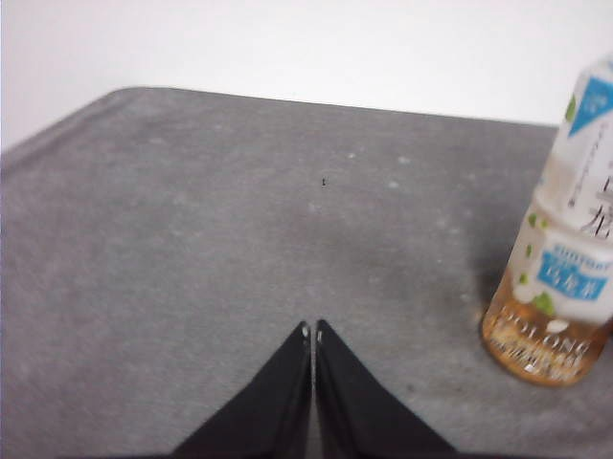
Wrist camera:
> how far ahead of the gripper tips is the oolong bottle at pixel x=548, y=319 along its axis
4.2 in.
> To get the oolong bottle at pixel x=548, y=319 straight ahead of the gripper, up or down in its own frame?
Down.
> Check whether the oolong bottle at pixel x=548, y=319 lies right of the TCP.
Yep.
